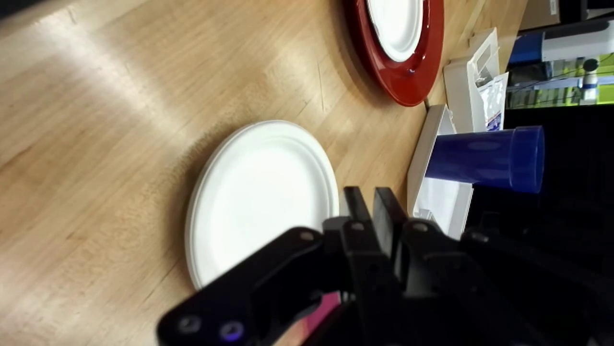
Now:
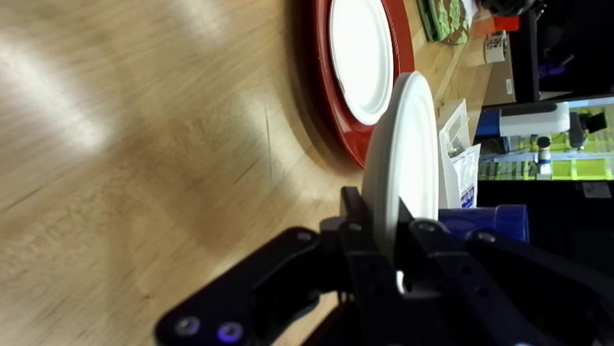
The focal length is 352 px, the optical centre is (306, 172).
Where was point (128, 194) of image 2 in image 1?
[234, 124]
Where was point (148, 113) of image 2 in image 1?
[240, 65]
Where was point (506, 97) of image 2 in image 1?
[549, 18]
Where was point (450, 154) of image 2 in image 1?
[477, 84]
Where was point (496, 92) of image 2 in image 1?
[537, 14]
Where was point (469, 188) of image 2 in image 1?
[496, 115]
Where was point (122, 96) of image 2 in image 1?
[224, 55]
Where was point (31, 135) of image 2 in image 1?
[181, 86]
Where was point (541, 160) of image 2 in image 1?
[586, 85]
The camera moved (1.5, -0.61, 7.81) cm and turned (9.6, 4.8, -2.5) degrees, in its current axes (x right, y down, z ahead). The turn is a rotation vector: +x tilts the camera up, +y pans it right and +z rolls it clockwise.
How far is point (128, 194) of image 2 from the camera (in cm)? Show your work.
In image 1: (234, 124)
Lens distortion: small
Without the rotation = (234, 124) rotated by (-9.6, -4.8, 2.5) degrees = (204, 179)
Shift in x = 204 - 128 = 76 px
Pixels from centre = 204 - 306 = -102 px
Depth = (focal length · move right - pixels from centre · move ahead) / shift = (352 · 1.5 - (-102) · 7.81) / 76 = (528 - (-796.62)) / 76 = 1324.62 / 76 = 17.4 cm
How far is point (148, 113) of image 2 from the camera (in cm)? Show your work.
In image 1: (240, 65)
Lens distortion: small
Without the rotation = (240, 65) rotated by (-9.6, -4.8, 2.5) degrees = (215, 122)
Shift in x = 215 - 148 = 67 px
Pixels from centre = 215 - 306 = -91 px
Depth = (focal length · move right - pixels from centre · move ahead) / shift = (352 · 1.5 - (-91) · 7.81) / 67 = (528 - (-710.71)) / 67 = 1238.71 / 67 = 18.5 cm
